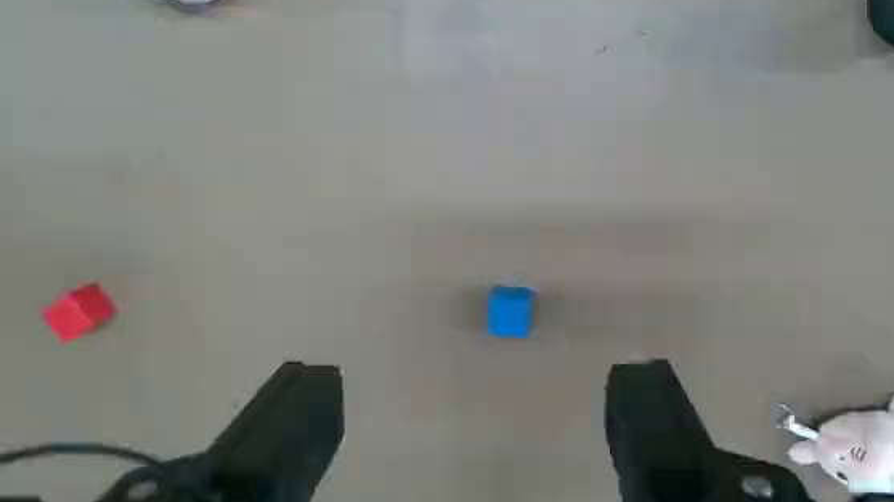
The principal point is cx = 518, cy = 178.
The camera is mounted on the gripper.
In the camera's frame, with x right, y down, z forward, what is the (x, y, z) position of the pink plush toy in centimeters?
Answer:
(30.4, 23.3, 52.3)
